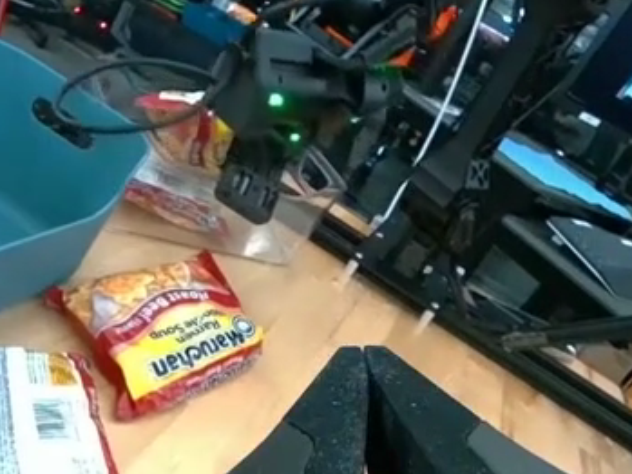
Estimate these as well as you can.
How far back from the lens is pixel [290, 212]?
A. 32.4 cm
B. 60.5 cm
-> B. 60.5 cm
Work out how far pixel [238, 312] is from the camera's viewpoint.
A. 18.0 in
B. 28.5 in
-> A. 18.0 in
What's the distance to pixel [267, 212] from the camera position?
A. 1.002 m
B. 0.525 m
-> B. 0.525 m
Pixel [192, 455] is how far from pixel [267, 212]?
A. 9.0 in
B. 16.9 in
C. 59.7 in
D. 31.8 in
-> A. 9.0 in
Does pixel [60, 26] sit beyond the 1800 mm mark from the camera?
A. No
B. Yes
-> B. Yes
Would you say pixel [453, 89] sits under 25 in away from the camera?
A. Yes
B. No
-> B. No
